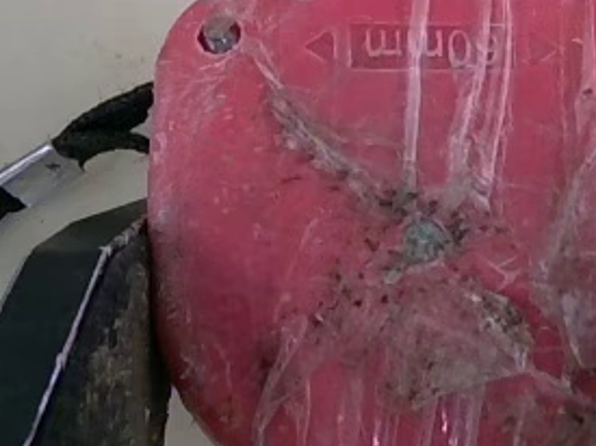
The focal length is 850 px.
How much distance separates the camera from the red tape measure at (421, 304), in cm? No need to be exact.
~8 cm
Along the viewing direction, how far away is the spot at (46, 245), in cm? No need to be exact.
~8 cm
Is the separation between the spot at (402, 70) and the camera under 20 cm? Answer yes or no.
yes
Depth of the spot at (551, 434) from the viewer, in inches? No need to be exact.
~3 in
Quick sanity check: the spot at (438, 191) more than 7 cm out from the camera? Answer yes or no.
yes
